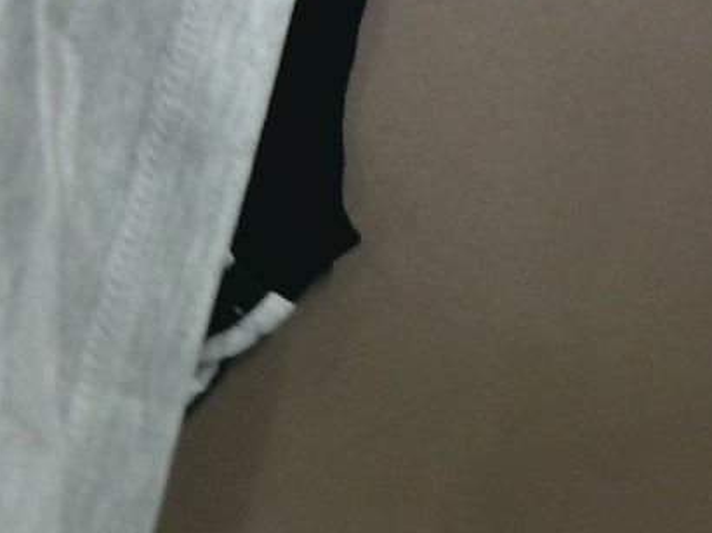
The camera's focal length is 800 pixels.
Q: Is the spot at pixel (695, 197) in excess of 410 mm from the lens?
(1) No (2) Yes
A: (1)
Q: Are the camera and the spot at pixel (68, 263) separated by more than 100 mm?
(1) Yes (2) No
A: (1)
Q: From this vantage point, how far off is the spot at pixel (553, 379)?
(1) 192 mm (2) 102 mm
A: (1)
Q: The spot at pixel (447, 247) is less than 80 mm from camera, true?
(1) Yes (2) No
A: (2)
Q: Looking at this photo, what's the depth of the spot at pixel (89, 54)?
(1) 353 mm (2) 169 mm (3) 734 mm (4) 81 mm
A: (2)
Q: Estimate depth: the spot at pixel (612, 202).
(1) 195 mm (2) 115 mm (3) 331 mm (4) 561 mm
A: (1)
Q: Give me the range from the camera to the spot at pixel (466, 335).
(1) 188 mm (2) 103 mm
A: (1)
